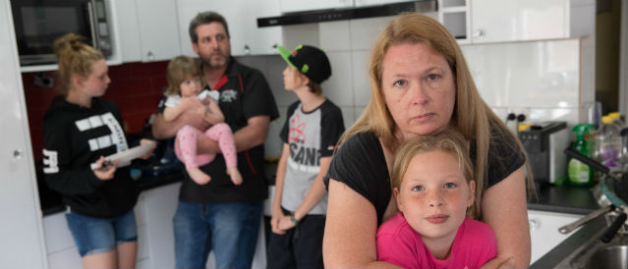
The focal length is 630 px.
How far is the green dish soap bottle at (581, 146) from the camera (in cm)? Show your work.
Edges: (580, 123), (579, 186)
Real span ≈ 28.4 cm
Apparent span = √((580 - 579)² + (186 - 123)²) = 63 px
Distance = focal length · real span / apparent span = 630 · 28.4 / 63 = 284.0 cm
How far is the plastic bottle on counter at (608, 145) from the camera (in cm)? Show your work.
Edges: (615, 112), (614, 170)
Real span ≈ 26.5 cm
Apparent span = √((615 - 614)² + (170 - 112)²) = 58 px
Distance = focal length · real span / apparent span = 630 · 26.5 / 58 = 287.8 cm
